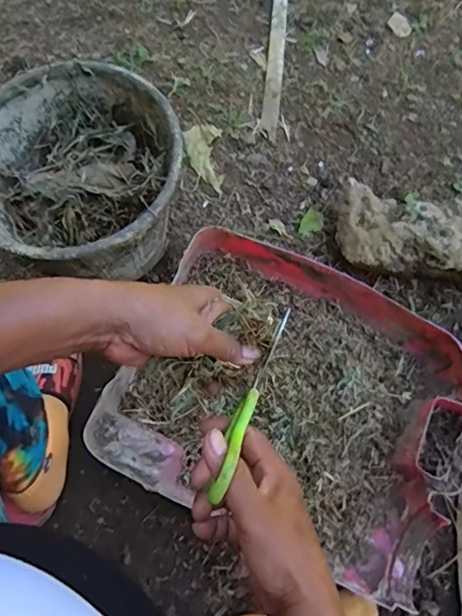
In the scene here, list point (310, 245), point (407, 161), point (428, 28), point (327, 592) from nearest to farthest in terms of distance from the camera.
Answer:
point (327, 592) → point (310, 245) → point (407, 161) → point (428, 28)

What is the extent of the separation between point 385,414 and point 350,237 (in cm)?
25.6

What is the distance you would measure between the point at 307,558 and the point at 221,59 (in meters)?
0.882

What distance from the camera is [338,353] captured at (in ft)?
2.230

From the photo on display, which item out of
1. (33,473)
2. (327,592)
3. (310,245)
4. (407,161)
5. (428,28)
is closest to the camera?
(327,592)

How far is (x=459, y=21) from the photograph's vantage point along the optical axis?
41.37 inches

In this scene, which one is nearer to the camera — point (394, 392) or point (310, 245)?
point (394, 392)

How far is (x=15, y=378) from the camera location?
1.915ft

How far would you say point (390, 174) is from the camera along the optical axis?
0.860m

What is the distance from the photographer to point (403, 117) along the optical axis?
92.8cm

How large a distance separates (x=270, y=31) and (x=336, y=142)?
29.5 centimetres

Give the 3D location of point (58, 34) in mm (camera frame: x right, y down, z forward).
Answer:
(-336, -532, 964)

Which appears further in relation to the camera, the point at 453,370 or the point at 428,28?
the point at 428,28

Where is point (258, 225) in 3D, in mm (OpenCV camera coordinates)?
(45, -133, 806)

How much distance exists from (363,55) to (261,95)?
257mm

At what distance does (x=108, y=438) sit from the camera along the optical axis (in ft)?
2.077

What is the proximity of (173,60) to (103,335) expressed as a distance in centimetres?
75.3

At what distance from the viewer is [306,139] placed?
88.7 centimetres

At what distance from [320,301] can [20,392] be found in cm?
41.3

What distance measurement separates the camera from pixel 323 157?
0.871 meters

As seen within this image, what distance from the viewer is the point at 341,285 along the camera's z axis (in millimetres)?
695

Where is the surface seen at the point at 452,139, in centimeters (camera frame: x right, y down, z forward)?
(40.3, -30.5, 90.7)

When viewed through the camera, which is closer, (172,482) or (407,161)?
(172,482)
